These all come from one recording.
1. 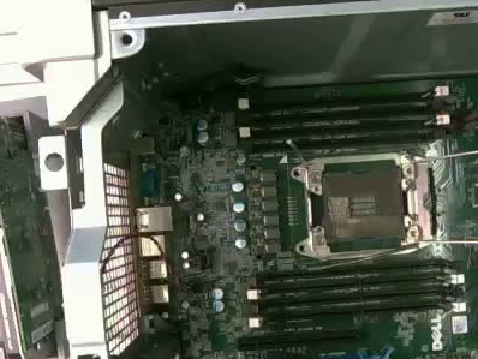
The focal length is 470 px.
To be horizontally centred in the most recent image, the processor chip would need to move left.
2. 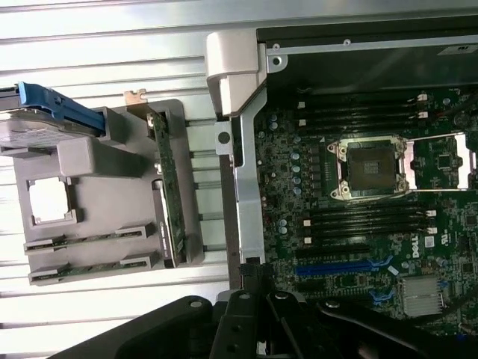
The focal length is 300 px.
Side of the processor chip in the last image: right.
